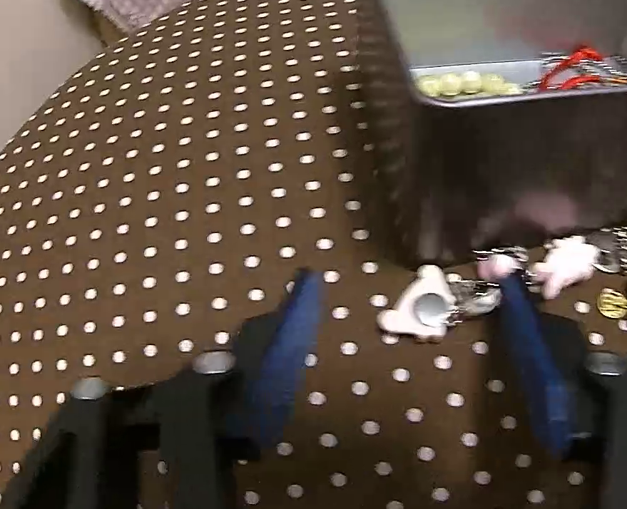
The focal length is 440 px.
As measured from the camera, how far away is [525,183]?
0.097 metres

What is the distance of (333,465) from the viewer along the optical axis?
0.351ft

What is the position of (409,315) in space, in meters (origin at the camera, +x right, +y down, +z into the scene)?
(0.026, 0.017, 0.121)

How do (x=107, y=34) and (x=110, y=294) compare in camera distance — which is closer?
(x=110, y=294)

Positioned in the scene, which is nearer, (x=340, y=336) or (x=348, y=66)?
(x=340, y=336)

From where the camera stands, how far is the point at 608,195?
0.353ft

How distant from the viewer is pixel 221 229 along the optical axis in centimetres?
14.5

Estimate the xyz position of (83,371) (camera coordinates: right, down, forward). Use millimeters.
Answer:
(-75, 40, 125)

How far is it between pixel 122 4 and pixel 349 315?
0.969m

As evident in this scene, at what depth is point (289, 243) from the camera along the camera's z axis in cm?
14.0

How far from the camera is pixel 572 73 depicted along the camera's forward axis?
16.1 cm

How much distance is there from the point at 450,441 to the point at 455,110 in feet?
0.275

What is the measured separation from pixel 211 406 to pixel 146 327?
0.067 meters

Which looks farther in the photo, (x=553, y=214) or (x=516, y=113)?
(x=553, y=214)

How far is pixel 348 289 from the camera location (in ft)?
0.429

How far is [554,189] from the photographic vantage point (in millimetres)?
100

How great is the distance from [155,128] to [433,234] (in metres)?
0.124
